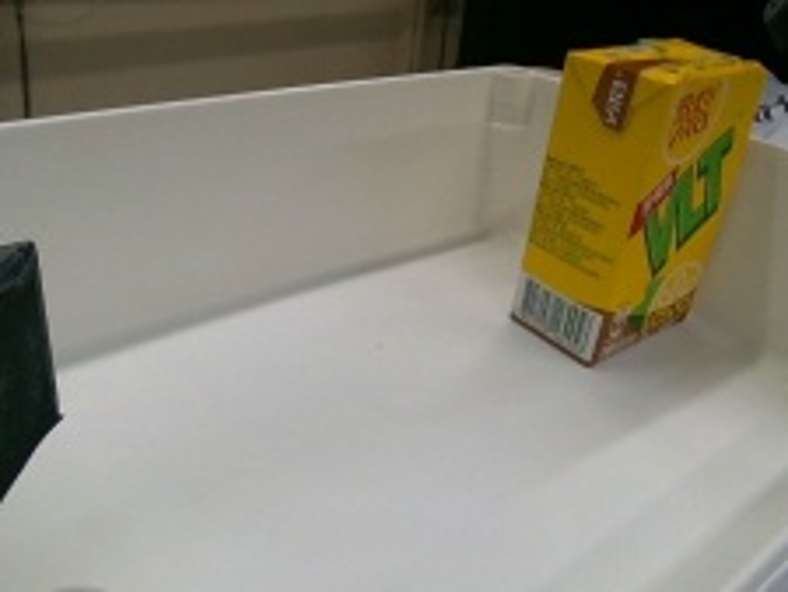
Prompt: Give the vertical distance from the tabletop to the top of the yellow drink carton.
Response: Its top is 111 millimeters up.

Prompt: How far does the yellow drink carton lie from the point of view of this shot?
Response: The yellow drink carton sits about 244 millimeters away.

